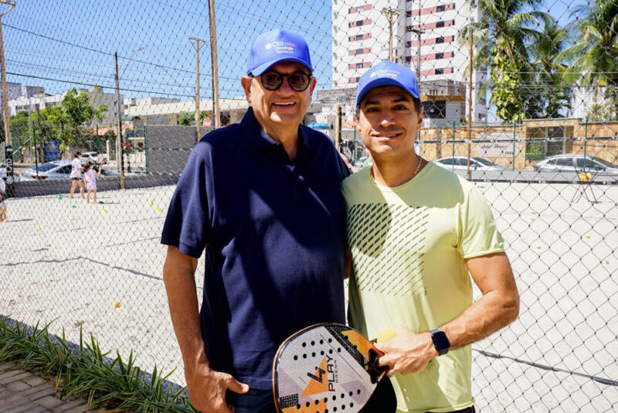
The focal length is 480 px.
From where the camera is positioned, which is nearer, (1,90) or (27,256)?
(27,256)

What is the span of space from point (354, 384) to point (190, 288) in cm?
67

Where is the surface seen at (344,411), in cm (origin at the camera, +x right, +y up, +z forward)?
(12, -66, 155)

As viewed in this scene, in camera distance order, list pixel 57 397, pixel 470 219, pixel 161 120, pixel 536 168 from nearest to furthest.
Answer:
pixel 470 219 → pixel 57 397 → pixel 536 168 → pixel 161 120

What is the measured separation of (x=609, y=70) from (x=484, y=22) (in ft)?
2.39

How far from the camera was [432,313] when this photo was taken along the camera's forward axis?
163cm

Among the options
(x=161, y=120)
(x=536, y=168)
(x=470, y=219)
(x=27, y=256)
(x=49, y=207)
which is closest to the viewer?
(x=470, y=219)

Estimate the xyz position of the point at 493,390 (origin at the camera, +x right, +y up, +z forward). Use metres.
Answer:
(1.33, -1.33, 3.45)

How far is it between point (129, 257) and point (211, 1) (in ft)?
18.1

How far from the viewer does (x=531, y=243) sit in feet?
27.3

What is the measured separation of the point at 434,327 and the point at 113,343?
12.0 ft

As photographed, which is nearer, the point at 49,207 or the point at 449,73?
the point at 449,73

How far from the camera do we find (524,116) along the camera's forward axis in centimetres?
328

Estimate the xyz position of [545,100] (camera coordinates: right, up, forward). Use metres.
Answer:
(1.68, 0.76, 3.41)

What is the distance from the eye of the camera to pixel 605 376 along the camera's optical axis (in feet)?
11.8

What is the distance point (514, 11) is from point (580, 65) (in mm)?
2404

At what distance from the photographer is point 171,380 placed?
3652mm

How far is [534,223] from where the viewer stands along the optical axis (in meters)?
11.3

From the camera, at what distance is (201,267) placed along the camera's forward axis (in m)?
7.19

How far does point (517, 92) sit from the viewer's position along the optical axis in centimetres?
347

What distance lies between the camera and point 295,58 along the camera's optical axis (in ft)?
5.83

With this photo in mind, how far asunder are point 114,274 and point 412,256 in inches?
244

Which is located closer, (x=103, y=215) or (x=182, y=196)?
(x=182, y=196)
